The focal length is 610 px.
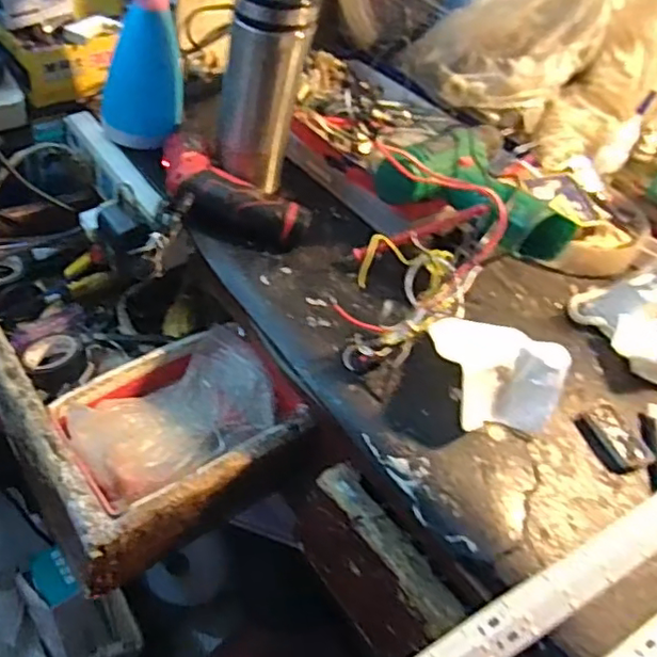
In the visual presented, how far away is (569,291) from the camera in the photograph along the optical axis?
2.079 ft

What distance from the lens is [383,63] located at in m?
0.790

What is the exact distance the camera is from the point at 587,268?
2.150 feet

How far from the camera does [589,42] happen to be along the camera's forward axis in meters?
0.680

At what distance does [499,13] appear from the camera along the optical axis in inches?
27.07

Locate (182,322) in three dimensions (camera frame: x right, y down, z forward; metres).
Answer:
(-0.163, -0.008, 0.634)

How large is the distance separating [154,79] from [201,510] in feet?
1.349

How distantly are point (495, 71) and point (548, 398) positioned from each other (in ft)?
1.225

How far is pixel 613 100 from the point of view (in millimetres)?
707

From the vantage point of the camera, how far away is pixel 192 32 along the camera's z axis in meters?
0.658

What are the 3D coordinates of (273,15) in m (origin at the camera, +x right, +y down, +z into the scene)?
(-0.051, -0.258, 0.490)

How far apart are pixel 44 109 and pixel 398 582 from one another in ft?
1.983

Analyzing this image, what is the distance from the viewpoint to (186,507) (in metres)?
0.464

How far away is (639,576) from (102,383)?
1.333 ft

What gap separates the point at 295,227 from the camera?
0.558m

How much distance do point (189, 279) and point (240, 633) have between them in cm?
61.1

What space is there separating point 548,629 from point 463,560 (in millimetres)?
58

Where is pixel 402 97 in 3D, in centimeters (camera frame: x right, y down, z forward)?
(7.3, -27.1, 73.5)
